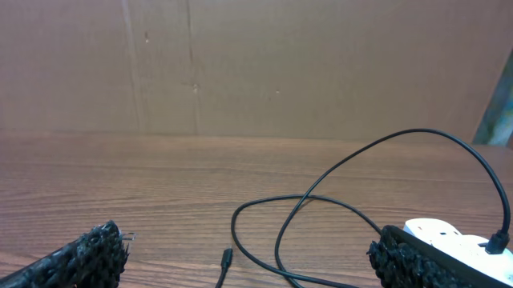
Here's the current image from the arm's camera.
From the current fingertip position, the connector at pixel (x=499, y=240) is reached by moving 23.8 cm to the right, 12.0 cm down and 11.9 cm forward.
